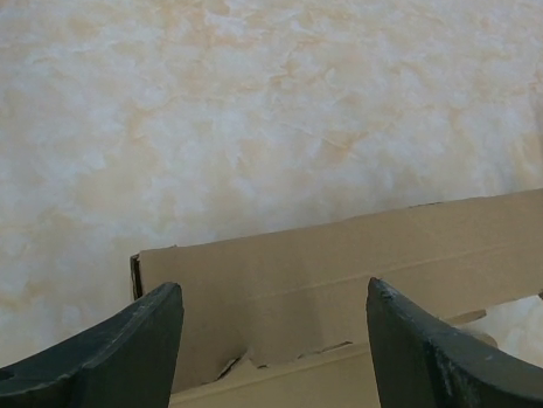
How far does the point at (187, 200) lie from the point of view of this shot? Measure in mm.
396 millimetres
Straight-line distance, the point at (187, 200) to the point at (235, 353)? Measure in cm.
23.2 centimetres
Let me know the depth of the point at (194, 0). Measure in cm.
48.1 centimetres
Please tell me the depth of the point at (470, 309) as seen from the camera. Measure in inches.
8.5 inches
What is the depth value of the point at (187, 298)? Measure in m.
0.186 metres
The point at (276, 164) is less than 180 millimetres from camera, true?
no
